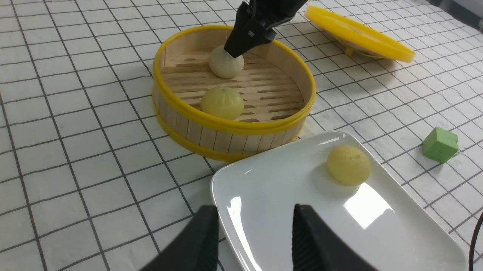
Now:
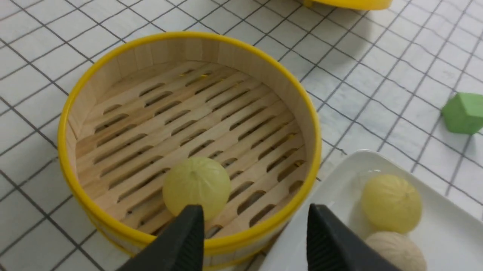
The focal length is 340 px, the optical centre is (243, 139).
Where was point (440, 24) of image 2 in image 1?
[453, 95]
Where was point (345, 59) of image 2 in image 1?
[361, 91]
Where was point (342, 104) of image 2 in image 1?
[345, 112]
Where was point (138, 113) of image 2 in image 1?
[204, 66]
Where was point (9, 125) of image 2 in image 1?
[128, 53]
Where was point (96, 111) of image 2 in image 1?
[181, 58]
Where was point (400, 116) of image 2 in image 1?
[387, 133]
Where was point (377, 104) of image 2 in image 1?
[372, 122]
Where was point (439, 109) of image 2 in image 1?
[422, 140]
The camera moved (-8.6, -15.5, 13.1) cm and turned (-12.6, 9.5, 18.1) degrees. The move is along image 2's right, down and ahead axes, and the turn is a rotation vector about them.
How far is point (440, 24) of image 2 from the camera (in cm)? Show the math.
Same point in image 1: (453, 95)
Lens distortion: small
Corrected for the turn = (453, 95) rotated by (12.6, -9.5, -18.1) degrees = (360, -32)
Parallax in x = 360 - 440 = -80 px
Pixels from centre = 360 - 243 = 117 px
Depth = (focal length × move right - pixels from centre × move ahead) / parallax = (340 × (-8.6) - 117 × 13.1) / (-80) = (-2924 - 1532.7) / (-80) = -4456.7 / (-80) = 55.7 cm
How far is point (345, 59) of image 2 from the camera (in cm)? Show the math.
Same point in image 1: (361, 91)
Lens distortion: small
Corrected for the turn = (361, 91) rotated by (12.6, -9.5, -18.1) degrees = (274, -12)
Parallax in x = 274 - 345 = -71 px
Pixels from centre = 274 - 243 = 31 px
Depth = (focal length × move right - pixels from centre × move ahead) / parallax = (340 × (-8.6) - 31 × 13.1) / (-71) = (-2924 - 406.1) / (-71) = -3330.1 / (-71) = 46.9 cm
